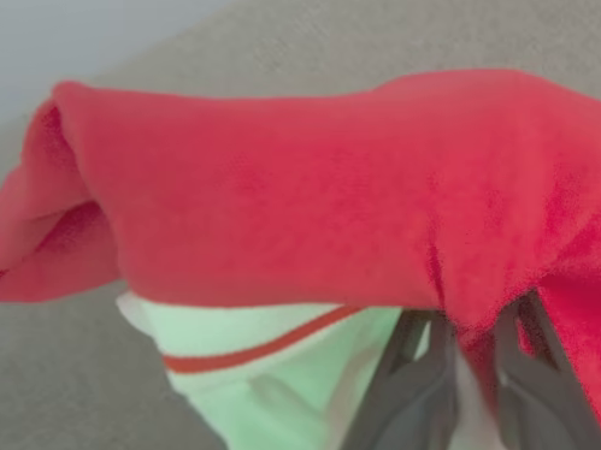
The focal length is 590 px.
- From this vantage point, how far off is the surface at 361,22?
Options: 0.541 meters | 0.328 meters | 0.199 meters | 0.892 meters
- 0.328 meters
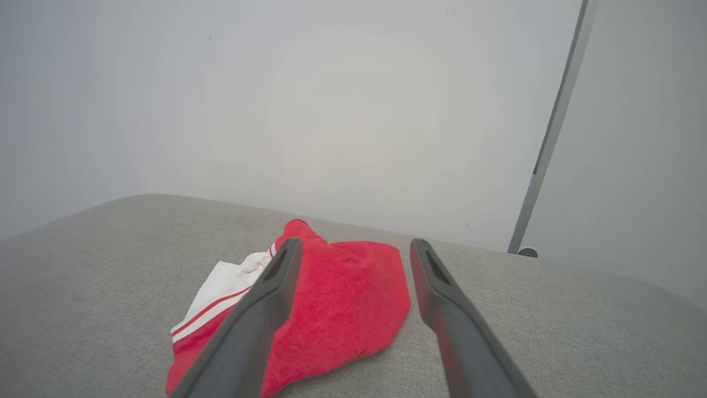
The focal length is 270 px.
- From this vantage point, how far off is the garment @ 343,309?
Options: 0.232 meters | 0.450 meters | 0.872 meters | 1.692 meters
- 0.232 meters
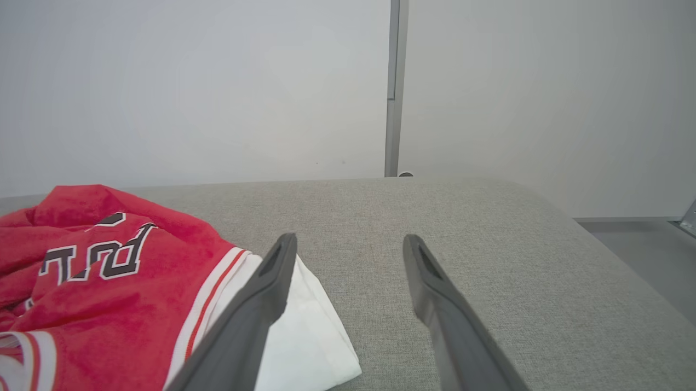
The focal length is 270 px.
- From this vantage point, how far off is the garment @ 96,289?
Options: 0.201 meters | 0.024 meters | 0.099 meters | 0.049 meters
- 0.201 meters
